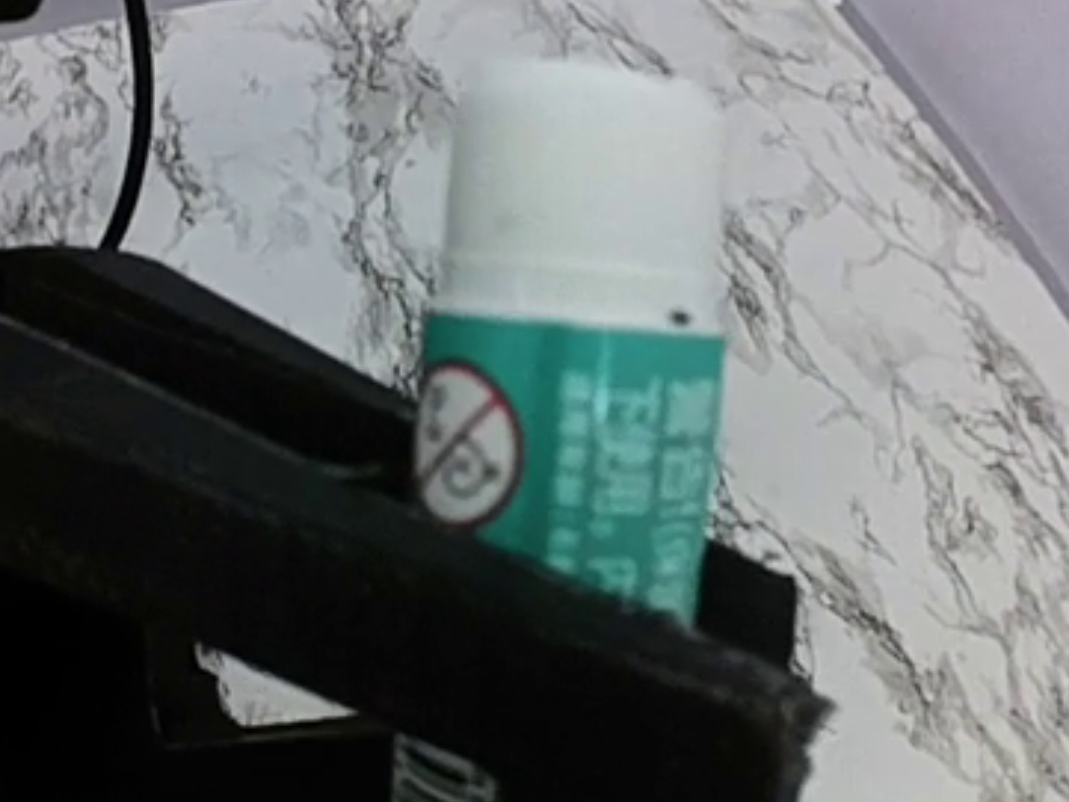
### Quick check: width of the white cap seen at (584, 173), in metres? Leave out the unit.
0.016

### What's the distance to the green glue stick seen at (570, 338) from the camera position, in metres? Leave out the unit.
0.056

### Estimate depth: the white cap seen at (584, 173). In metres, please. Leave out the unit.
0.055

